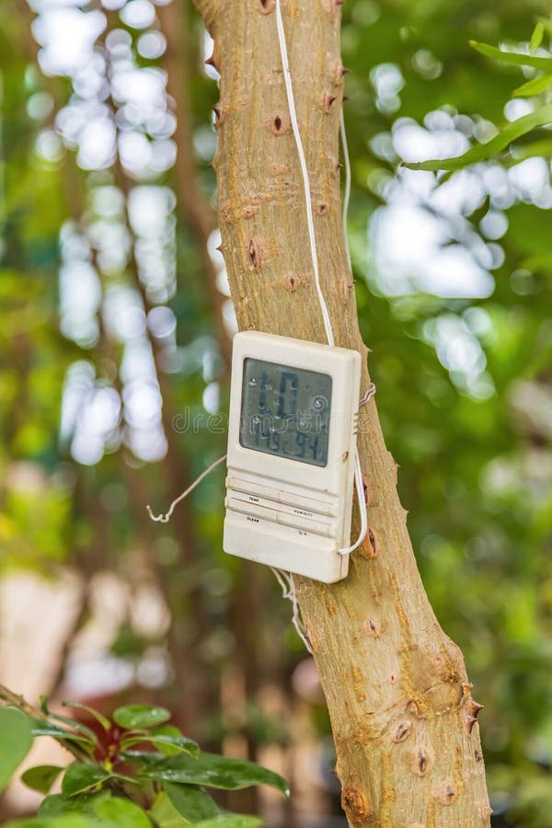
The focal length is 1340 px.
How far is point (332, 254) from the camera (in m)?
0.58
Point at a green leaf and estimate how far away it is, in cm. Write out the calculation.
Position in the image: (213, 773)
Endpoints: (145, 767), (285, 782)
Apparent size = √((285 − 145)² + (782 − 767)²) = 141 px
True size ≈ 6.5 cm
Depth = focal length × true size / apparent size = 1340 × 6.5 / 141 = 61.8 cm
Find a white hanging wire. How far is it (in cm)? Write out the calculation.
Position in the image: (293, 597)
Endpoints: (274, 567), (311, 654)
Apparent size = √((311 − 274)² + (654 − 567)²) = 95 px
True size ≈ 4.4 cm
Depth = focal length × true size / apparent size = 1340 × 4.4 / 95 = 62.1 cm
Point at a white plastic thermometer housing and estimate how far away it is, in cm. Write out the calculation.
Position in the image: (292, 454)
Endpoints: (290, 339), (295, 572)
Apparent size = √((295 − 290)² + (572 − 339)²) = 233 px
True size ≈ 10.0 cm
Depth = focal length × true size / apparent size = 1340 × 10.0 / 233 = 57.5 cm
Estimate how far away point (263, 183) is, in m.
0.57
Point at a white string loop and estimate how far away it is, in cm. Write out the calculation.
Position in the image: (184, 494)
Endpoints: (152, 520), (225, 454)
Apparent size = √((225 − 152)² + (520 − 454)²) = 98 px
True size ≈ 4.6 cm
Depth = focal length × true size / apparent size = 1340 × 4.6 / 98 = 62.9 cm
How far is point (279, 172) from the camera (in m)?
0.57
